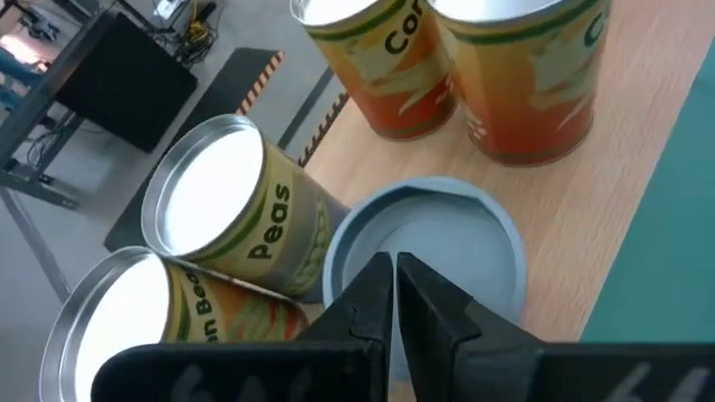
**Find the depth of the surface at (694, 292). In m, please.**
0.15 meters.

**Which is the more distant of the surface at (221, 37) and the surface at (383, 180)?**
The surface at (221, 37).

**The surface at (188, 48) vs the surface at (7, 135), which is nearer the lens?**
The surface at (7, 135).

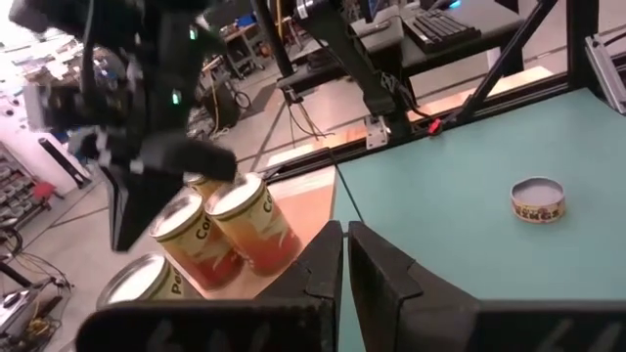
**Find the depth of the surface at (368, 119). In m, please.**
0.88 meters.

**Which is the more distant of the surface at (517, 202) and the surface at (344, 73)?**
The surface at (344, 73).

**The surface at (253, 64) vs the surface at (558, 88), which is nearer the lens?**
The surface at (558, 88).

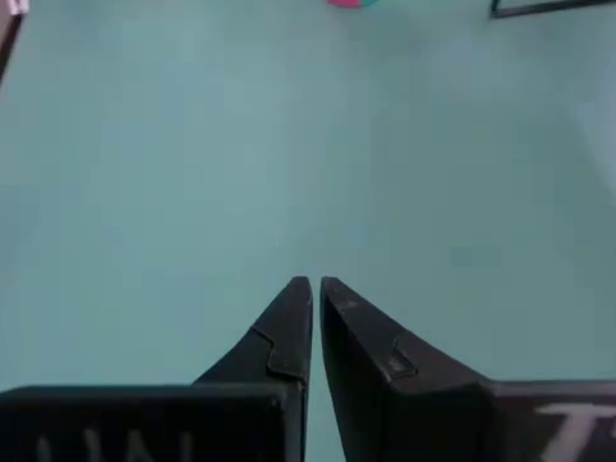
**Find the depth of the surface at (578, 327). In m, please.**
0.26 meters.

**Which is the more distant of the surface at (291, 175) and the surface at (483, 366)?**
The surface at (291, 175).

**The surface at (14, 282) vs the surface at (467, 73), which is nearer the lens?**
The surface at (14, 282).

